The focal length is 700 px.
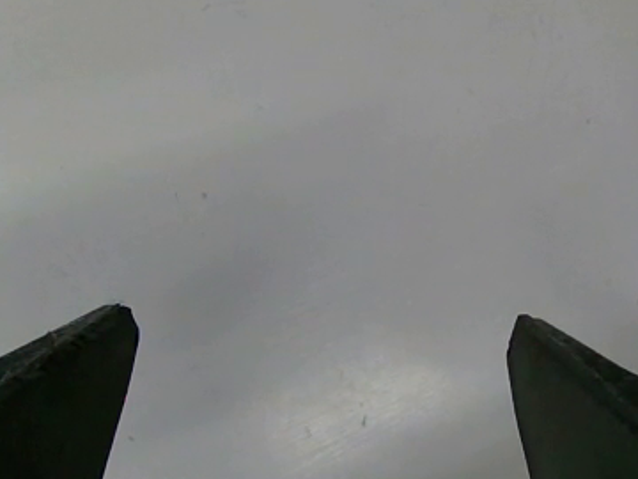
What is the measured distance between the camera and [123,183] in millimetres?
386

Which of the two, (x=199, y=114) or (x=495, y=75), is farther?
(x=495, y=75)

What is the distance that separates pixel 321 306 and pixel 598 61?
12.21 inches

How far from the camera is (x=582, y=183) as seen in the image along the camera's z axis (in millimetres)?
539

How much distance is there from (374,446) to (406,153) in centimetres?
19.5

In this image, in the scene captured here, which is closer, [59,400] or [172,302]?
[59,400]

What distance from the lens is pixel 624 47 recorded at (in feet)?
1.851

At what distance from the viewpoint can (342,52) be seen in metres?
0.446

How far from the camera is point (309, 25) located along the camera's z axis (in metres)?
0.436

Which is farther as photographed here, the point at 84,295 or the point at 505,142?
the point at 505,142

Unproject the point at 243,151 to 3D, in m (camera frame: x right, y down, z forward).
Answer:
(-0.044, -0.052, 0.416)

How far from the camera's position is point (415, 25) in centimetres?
47.1

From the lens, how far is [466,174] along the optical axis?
489 millimetres

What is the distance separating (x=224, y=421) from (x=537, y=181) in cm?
28.8

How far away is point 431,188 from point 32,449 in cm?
39.4

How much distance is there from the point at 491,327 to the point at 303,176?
0.594 ft

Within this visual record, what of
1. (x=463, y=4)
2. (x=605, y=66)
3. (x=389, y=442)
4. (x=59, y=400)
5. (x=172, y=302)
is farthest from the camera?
(x=605, y=66)

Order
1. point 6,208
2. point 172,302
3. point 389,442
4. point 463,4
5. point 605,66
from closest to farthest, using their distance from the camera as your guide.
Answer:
point 6,208 → point 172,302 → point 389,442 → point 463,4 → point 605,66

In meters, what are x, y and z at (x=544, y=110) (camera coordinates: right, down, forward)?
(0.172, -0.098, 0.523)

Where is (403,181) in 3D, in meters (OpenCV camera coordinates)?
(0.057, -0.039, 0.466)

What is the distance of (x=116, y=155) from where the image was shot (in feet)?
1.259

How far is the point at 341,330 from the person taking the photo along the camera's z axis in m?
0.444

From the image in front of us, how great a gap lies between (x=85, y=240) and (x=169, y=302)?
5.7cm
